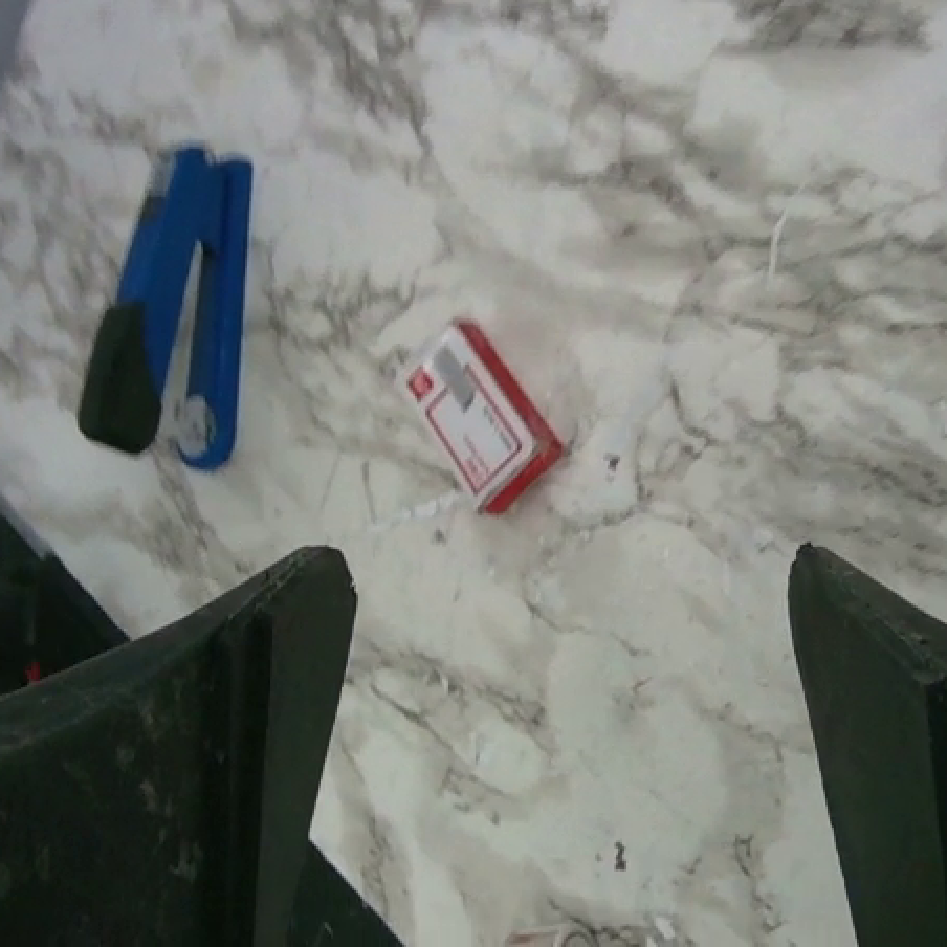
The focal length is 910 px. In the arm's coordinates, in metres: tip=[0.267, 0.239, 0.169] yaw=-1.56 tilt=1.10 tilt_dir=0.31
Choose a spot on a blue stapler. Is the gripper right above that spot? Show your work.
Blue stapler: pixel (202, 187)
Spot straight below the gripper: (833, 571)
Error right in the image ≈ -0.279 m
Error up in the image ≈ 0.180 m
Image right, in the arm's axes = (cos(yaw), sin(yaw)) = (cos(-1.56), sin(-1.56)) = (0.011, -1.000)
Image up, in the arm's axes = (-sin(yaw), cos(yaw)) = (1.000, 0.011)
Move = error right · image right + error up · image up = -0.279 · (0.011, -1.000) + 0.180 · (1.000, 0.011) = (0.177, 0.281) m
Target = tip + move = (0.267, 0.239) + (0.177, 0.281) = (0.444, 0.520) m
Length of the move = √(0.177² + 0.281²) = 0.332 m
Lined up (within 0.02 m)? 0.332 ≥ 0.02, so no
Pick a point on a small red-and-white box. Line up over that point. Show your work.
Small red-and-white box: pixel (485, 422)
Spot straight below the gripper: (833, 571)
Error right in the image ≈ -0.122 m
Error up in the image ≈ 0.056 m
Image right, in the arm's axes = (cos(yaw), sin(yaw)) = (cos(-1.56), sin(-1.56)) = (0.011, -1.000)
Image up, in the arm's axes = (-sin(yaw), cos(yaw)) = (1.000, 0.011)
Move = error right · image right + error up · image up = -0.122 · (0.011, -1.000) + 0.056 · (1.000, 0.011) = (0.055, 0.123) m
Target = tip + move = (0.267, 0.239) + (0.055, 0.123) = (0.322, 0.362) m
Length of the move = √(0.055² + 0.123²) = 0.135 m
Lined up before moving (within 0.02 m)? 0.135 ≥ 0.02, so no
